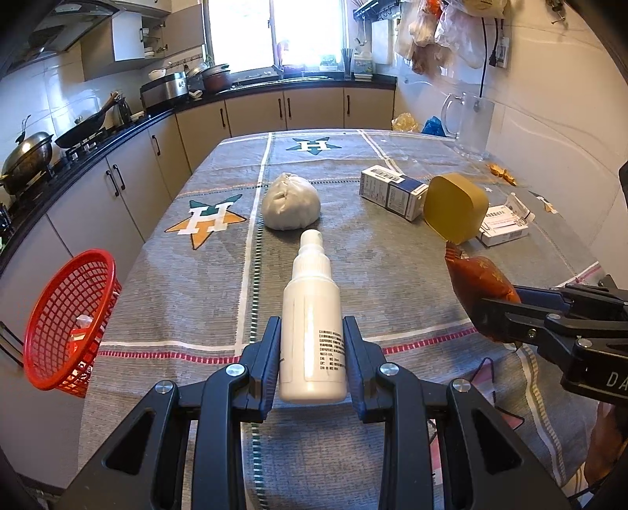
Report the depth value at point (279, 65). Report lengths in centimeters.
Around 135.0 centimetres
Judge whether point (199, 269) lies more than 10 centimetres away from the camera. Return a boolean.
True
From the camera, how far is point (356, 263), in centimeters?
Around 21.0 centimetres
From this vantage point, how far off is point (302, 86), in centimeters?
Around 117.6 centimetres
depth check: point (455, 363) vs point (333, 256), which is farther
Point (333, 256)
